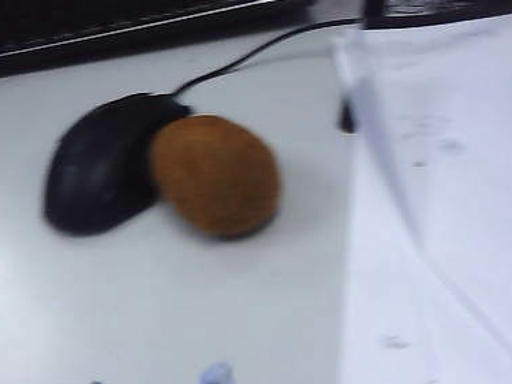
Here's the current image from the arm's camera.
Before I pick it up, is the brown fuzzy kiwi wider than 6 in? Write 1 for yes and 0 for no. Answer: 0
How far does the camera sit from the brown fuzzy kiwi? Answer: 11.5 in.
